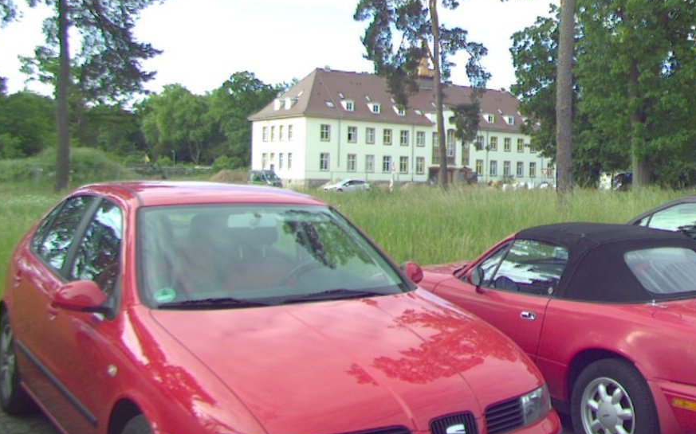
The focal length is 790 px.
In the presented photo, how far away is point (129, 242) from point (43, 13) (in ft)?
134

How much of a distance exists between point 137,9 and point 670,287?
47135 millimetres

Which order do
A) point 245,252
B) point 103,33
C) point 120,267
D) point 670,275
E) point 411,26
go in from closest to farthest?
point 120,267 → point 670,275 → point 245,252 → point 103,33 → point 411,26

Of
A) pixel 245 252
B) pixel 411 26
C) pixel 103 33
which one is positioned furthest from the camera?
pixel 411 26

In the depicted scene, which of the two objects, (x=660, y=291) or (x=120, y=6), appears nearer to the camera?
(x=660, y=291)

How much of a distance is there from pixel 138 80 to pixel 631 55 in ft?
91.6

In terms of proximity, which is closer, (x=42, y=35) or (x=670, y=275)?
(x=670, y=275)

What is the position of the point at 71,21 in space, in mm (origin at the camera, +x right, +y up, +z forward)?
(-15499, 10810, 48190)

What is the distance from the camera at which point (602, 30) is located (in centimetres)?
4388

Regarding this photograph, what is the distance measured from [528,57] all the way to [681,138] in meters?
28.9

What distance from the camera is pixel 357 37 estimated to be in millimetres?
54511

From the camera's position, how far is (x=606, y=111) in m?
44.8

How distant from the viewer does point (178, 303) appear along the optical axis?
17.9ft

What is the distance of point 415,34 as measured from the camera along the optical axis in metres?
57.0

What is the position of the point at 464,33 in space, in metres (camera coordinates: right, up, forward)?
(8.41, 12.63, 55.58)

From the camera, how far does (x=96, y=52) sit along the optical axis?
155 feet

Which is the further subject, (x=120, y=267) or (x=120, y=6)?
(x=120, y=6)

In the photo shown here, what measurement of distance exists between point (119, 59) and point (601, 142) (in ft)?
135

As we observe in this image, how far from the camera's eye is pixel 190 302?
5469 millimetres

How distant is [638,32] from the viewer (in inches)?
1596

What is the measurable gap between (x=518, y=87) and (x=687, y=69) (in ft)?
111

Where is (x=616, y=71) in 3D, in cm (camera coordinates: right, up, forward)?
(1592, 834, 4484)

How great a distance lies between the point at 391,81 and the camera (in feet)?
183
